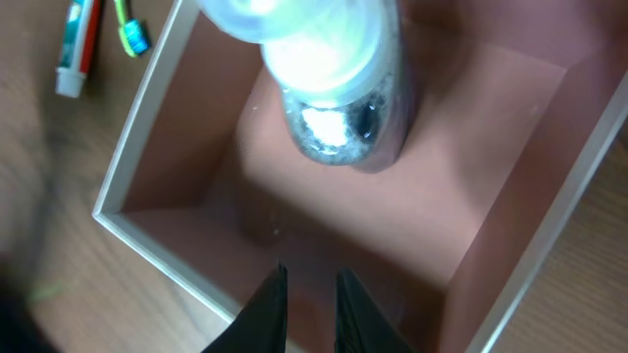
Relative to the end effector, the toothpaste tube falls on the left.
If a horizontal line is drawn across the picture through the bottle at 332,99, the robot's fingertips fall below it.
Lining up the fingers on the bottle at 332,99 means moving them 0.7 cm to the right and 5.0 cm up.
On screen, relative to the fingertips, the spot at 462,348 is lower.
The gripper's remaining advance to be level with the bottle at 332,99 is 3.6 cm.
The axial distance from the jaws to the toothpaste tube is 23.0 cm.
